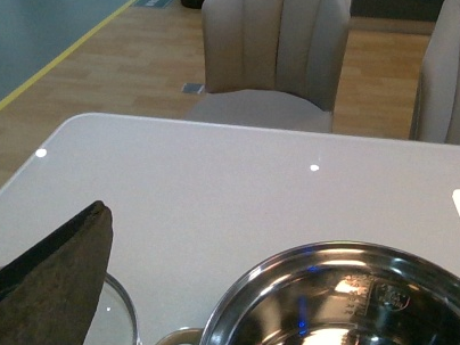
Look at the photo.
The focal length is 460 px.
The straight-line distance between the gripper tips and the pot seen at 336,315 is 32 centimeters.
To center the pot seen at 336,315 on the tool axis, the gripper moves 6 centimeters to the right and 26 centimeters down.
